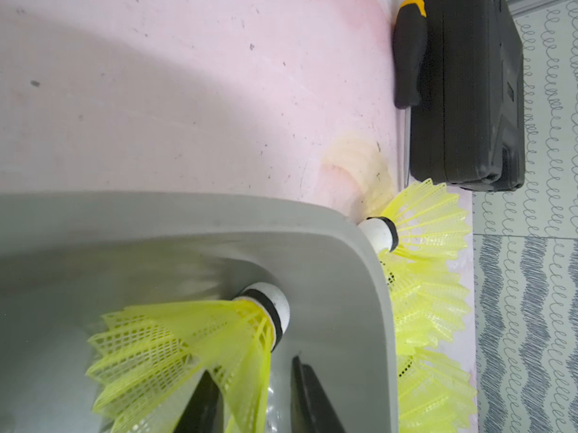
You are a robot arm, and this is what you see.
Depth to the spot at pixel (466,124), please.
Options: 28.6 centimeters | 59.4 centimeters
28.6 centimeters
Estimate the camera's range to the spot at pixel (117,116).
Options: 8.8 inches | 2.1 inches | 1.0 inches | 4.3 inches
4.3 inches
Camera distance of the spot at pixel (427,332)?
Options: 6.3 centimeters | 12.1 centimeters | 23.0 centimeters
23.0 centimeters
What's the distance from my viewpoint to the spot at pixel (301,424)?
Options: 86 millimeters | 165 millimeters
86 millimeters
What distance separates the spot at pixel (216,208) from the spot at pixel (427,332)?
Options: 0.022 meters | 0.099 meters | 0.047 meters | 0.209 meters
0.209 meters
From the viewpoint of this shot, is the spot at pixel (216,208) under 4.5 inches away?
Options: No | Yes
Yes
